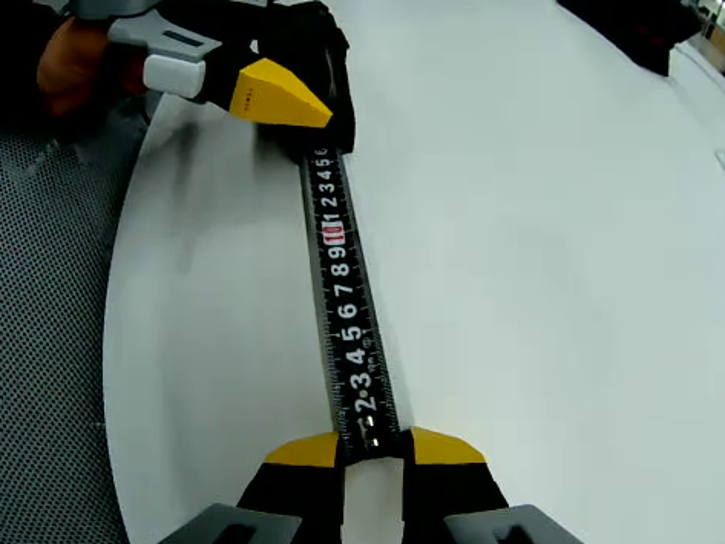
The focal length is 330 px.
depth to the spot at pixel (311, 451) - 8.7 centimetres
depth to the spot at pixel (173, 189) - 19.8 centimetres
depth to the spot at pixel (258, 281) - 16.1 centimetres
